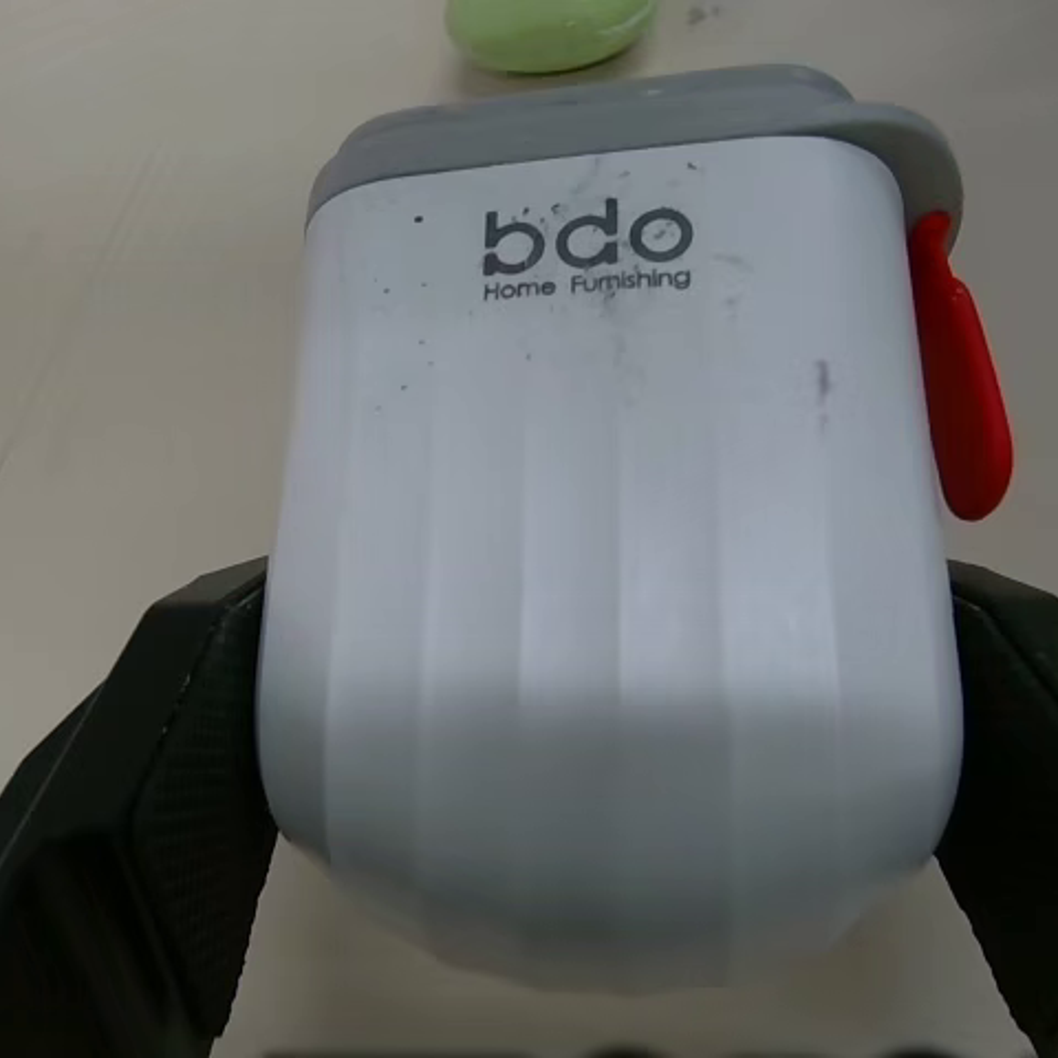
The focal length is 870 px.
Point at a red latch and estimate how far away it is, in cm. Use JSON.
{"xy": [955, 393], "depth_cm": 9.4}
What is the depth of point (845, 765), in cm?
6.3
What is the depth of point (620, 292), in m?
0.079
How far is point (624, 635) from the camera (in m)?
0.067
